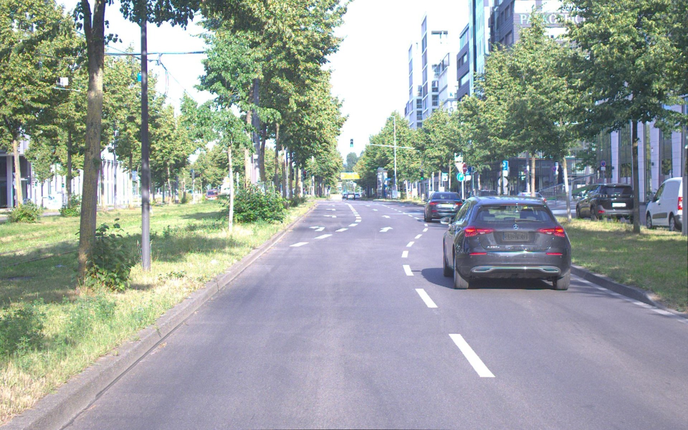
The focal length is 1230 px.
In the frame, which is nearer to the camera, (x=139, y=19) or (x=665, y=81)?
(x=139, y=19)

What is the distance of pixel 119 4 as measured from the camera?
16576mm

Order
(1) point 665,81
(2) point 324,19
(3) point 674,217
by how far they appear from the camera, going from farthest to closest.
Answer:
1. (2) point 324,19
2. (3) point 674,217
3. (1) point 665,81

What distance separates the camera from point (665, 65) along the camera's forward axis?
107 feet

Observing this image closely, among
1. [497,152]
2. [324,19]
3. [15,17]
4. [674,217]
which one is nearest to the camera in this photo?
[674,217]

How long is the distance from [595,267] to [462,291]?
424 centimetres

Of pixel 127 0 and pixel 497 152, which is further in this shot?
pixel 497 152

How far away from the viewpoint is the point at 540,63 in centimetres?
4586

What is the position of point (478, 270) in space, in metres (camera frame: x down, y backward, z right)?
(0.88, -18.04, 2.01)

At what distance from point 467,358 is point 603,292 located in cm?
777

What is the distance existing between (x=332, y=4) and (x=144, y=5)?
27.7m

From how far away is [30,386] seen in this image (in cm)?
838

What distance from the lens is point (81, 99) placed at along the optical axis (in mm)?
56128

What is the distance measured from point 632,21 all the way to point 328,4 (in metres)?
13.6

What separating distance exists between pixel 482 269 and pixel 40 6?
4152 centimetres

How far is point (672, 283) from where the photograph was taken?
17.8 metres

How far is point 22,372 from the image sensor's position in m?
8.79

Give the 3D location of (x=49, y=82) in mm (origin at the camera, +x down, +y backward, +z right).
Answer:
(-5596, -53885, -12826)

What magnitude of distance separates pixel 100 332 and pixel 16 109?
43.9m

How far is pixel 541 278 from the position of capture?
18100mm

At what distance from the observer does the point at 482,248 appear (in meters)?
17.8

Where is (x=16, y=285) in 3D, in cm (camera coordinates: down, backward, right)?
(111, -1844, -488)

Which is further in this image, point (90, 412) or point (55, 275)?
point (55, 275)
